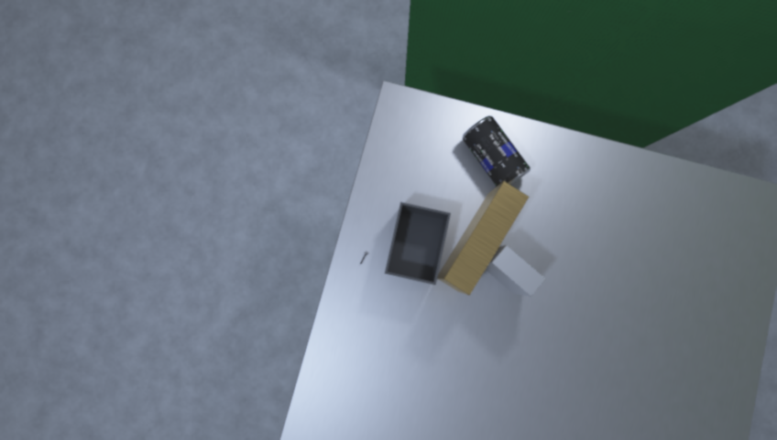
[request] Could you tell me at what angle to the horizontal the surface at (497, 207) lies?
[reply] 0°
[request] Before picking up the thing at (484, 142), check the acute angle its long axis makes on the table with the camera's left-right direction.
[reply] 56°
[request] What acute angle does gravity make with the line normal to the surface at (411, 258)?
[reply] 0°
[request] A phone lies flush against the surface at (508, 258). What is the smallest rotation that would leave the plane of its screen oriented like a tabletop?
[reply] 0°
